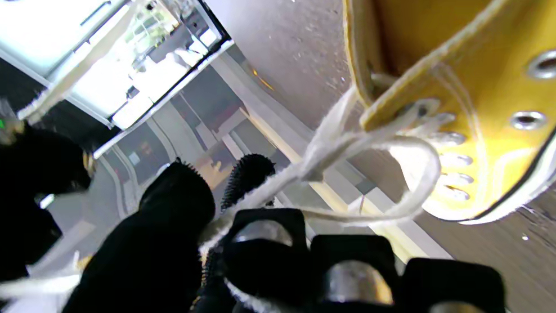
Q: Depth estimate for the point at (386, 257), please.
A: 0.067 m.
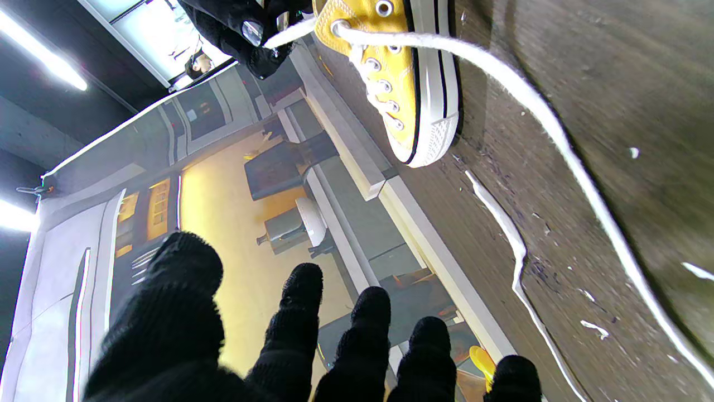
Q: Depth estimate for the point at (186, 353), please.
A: 0.058 m.
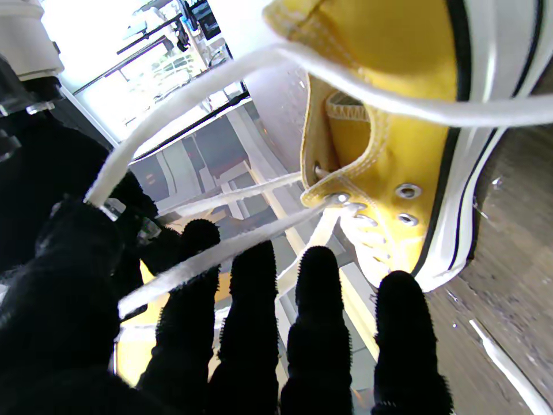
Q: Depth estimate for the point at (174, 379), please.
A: 0.083 m.
